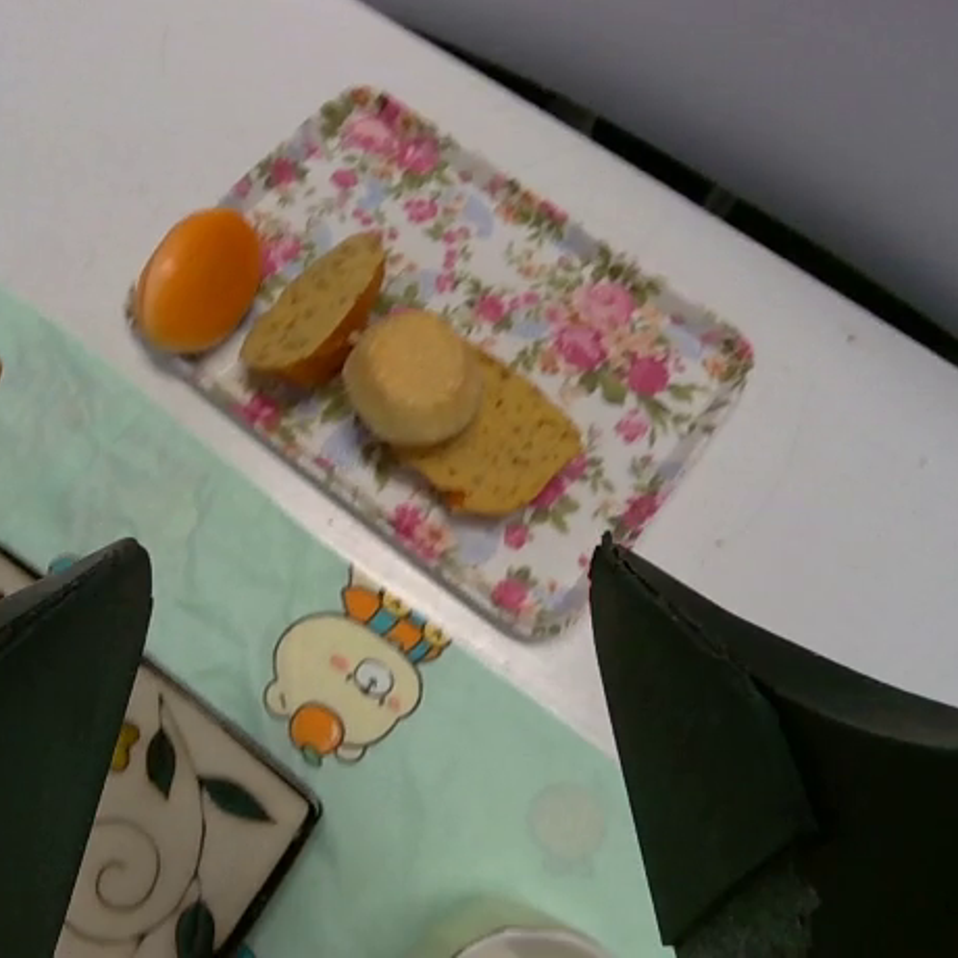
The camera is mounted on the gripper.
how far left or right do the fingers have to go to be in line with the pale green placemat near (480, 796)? 4 centimeters right
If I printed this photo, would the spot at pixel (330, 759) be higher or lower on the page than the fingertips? lower
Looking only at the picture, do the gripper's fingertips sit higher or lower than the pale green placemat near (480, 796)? higher
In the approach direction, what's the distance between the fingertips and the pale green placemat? 4 centimeters
